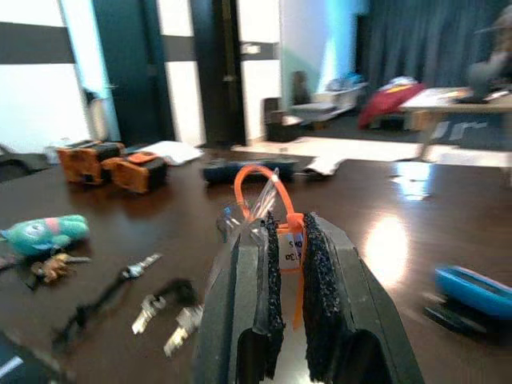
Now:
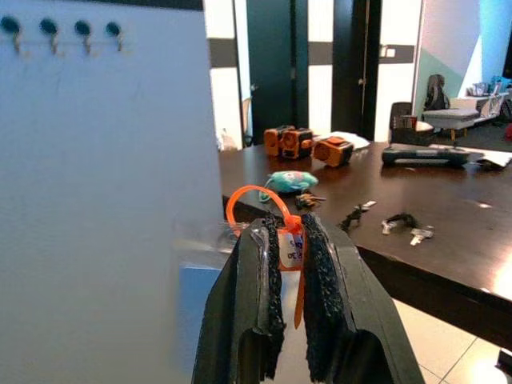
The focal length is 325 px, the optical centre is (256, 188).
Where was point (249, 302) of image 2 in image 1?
on the gripper
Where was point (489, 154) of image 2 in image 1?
[329, 153]
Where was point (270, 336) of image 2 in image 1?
on the gripper
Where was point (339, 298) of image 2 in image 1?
on the gripper
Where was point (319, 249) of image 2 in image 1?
on the gripper
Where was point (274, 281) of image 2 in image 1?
on the gripper
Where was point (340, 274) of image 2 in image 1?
on the gripper
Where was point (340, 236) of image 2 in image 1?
on the gripper
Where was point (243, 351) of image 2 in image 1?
on the gripper
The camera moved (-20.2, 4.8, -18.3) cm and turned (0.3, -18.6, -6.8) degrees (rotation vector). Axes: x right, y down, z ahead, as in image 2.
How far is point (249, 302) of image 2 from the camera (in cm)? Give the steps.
Same point in image 1: it moves with the camera, so can't triangulate
Depth by eye ≈ 7.2 cm
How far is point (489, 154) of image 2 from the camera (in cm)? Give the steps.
Same point in image 1: (329, 153)
Lens distortion: small
With the camera's turn undone = (329, 153) rotated by (-0.3, 18.6, 6.8) degrees = (457, 167)
Parallax in x = 457 − 489 = -32 px
Pixels from centre = 457 − 256 = 201 px
Depth = (focal length × move right − pixels from centre × move ahead) / parallax = (325 × (-20.2) − 201 × (-18.3)) / (-32) = (-6565 − (-3678.3)) / (-32) = -2886.7 / (-32) = 90.2 cm
